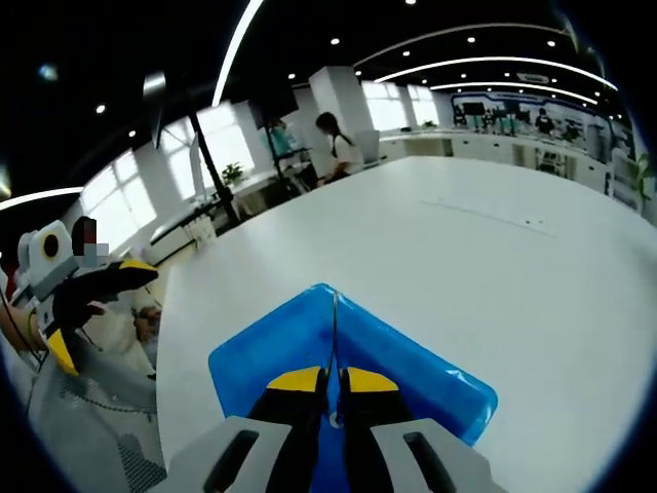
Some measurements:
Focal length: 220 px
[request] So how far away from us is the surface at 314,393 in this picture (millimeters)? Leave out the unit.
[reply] 73
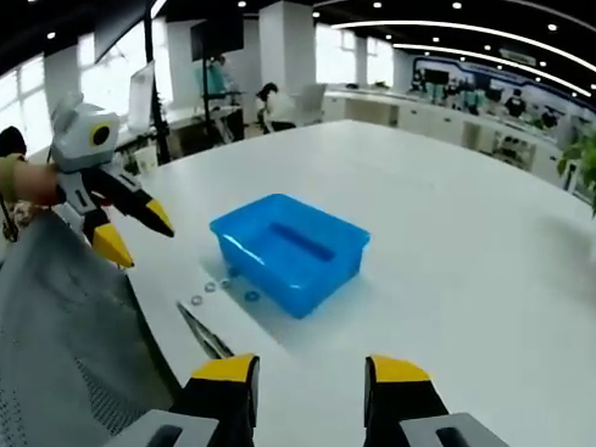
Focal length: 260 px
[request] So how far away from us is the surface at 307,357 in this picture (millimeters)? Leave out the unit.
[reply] 214
